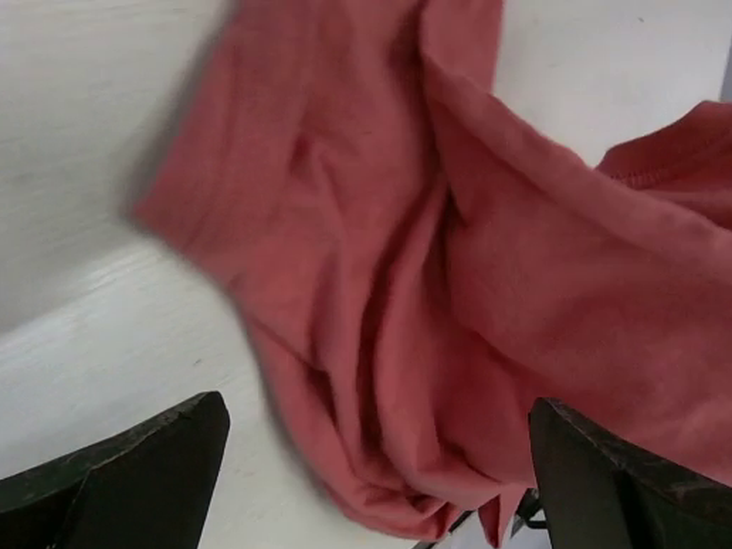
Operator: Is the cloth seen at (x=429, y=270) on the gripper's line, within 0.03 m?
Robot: No
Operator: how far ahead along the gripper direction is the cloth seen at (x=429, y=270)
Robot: 112 mm
